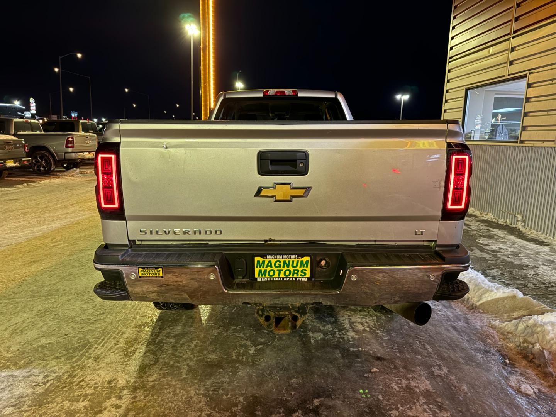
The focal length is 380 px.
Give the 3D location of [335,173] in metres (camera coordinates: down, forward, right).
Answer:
(-0.24, 2.58, 0.39)

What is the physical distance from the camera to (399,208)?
2631 mm

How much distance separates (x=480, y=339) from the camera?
3.47 m

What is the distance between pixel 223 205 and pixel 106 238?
877mm

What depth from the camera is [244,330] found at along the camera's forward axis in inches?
140

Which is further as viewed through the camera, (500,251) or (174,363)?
(500,251)

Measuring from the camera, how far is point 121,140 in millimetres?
2541

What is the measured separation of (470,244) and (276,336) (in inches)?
174

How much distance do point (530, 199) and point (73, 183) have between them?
13.6 m

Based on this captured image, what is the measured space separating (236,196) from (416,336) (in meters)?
2.23

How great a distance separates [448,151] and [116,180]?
227 centimetres

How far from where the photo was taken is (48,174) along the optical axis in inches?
628

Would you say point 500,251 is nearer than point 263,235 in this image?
No

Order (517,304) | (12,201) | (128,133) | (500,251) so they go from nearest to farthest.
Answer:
1. (128,133)
2. (517,304)
3. (500,251)
4. (12,201)

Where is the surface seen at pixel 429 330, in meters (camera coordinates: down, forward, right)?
(1.18, 3.64, 1.46)

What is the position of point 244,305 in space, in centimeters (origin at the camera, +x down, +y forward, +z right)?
(106, 415, -37)

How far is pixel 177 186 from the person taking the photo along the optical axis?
258cm

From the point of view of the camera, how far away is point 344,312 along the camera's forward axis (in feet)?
13.0

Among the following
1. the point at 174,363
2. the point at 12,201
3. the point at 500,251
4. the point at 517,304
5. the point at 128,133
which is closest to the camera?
the point at 128,133

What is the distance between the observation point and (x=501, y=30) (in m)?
8.31

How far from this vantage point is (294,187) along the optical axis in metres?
2.58

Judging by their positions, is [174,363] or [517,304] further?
[517,304]

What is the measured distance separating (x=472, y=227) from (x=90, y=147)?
15309 millimetres
